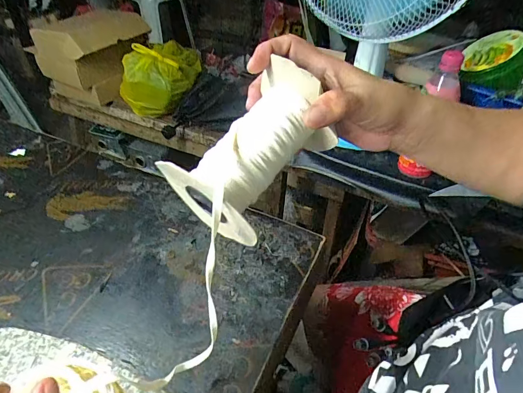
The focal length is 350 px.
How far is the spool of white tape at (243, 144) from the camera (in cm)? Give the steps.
Edges: (187, 206), (320, 84)
Actual size: about 13.3 cm
Size in pixels = sqrt((320 - 187)^2 + (206 - 84)^2) = 180 px
Depth = focal length * actual size / size in pixels = 350 * 13.3 / 180 = 25.9 cm
